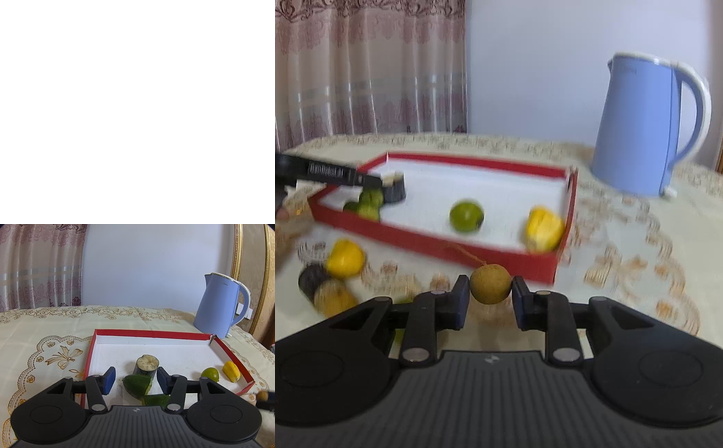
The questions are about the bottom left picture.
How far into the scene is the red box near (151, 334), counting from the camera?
0.289 meters
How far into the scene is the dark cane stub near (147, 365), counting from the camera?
0.190 meters
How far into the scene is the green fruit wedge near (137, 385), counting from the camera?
0.162 meters
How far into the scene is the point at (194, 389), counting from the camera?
0.089 meters
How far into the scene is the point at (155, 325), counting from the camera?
0.410 meters
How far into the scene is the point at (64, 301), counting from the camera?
0.963 meters
